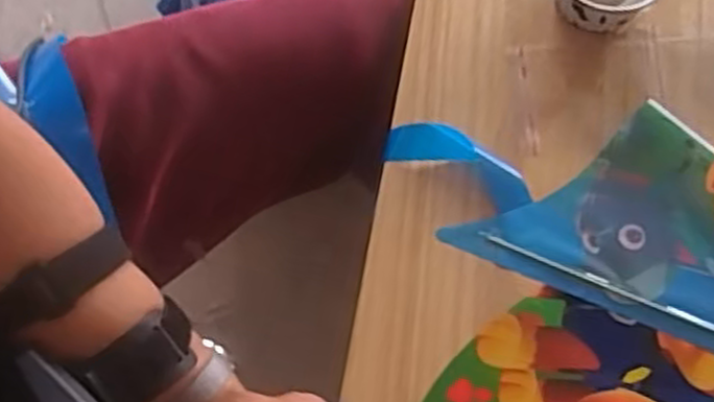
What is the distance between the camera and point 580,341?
0.530 metres

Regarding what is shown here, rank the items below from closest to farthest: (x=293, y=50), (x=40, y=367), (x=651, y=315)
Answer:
(x=40, y=367), (x=651, y=315), (x=293, y=50)

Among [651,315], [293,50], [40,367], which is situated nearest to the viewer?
[40,367]

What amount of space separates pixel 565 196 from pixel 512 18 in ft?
0.515

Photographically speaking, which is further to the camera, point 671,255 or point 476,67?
point 476,67

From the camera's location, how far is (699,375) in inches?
20.55

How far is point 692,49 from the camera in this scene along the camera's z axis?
62.6 cm

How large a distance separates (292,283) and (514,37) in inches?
24.66

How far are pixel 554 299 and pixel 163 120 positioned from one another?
0.303 metres

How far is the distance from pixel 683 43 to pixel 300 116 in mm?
300

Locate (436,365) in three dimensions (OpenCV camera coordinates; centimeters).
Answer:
(5.3, 11.0, 52.7)

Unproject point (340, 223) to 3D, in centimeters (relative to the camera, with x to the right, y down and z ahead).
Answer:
(-2.4, 3.5, 116.9)

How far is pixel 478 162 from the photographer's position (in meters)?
0.581

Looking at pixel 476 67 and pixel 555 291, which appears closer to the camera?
pixel 555 291

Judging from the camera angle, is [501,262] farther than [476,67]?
No

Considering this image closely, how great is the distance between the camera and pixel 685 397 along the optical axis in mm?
516

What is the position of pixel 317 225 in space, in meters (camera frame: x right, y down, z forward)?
(-0.058, 0.036, 1.176)

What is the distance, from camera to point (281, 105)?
24.48 inches

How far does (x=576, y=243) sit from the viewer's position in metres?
0.559

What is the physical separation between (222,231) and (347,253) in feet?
1.658

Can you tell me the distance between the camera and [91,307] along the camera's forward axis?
39.5cm

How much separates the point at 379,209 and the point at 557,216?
0.413 feet

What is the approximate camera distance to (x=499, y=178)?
0.577m
